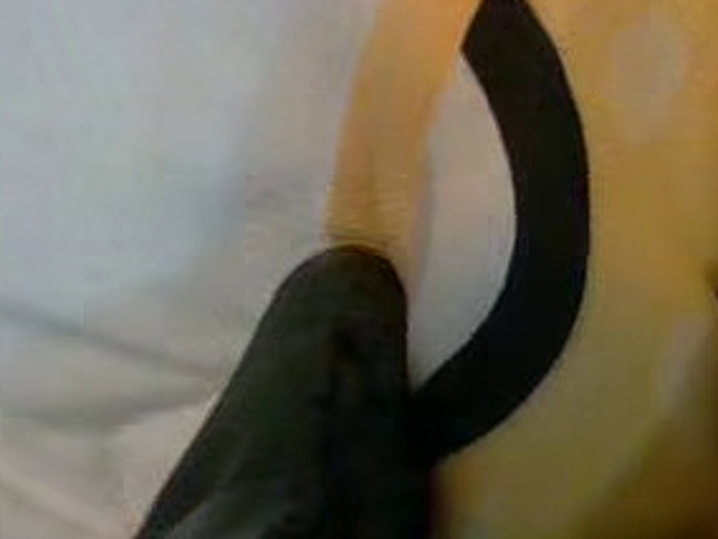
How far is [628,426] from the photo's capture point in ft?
0.237

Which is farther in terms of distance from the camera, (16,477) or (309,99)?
(16,477)

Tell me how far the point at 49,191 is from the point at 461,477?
52 millimetres

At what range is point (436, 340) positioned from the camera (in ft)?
0.247

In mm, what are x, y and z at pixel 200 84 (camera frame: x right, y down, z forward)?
(-14, -17, 95)

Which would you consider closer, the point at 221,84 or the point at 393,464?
the point at 393,464

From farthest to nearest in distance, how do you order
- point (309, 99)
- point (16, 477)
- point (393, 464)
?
point (16, 477)
point (309, 99)
point (393, 464)

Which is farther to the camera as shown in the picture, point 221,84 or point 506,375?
point 221,84

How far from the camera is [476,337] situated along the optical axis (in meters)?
0.074

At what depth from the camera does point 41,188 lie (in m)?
0.103

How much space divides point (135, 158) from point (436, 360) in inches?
1.56

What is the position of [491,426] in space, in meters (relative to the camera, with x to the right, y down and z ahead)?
(0.010, 0.011, 0.073)

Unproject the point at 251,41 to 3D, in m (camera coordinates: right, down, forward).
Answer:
(-0.009, -0.020, 0.092)

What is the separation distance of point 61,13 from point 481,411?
5.5 cm

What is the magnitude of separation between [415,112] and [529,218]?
0.012 m

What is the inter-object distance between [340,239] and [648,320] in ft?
0.090

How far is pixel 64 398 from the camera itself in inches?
4.56

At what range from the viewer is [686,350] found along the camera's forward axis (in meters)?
0.073

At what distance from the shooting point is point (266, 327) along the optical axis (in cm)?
7.6

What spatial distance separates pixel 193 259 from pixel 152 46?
0.066 ft

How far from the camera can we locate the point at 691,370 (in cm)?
7.3

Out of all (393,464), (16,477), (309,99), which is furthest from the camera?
(16,477)

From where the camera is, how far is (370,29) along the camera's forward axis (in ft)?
0.276
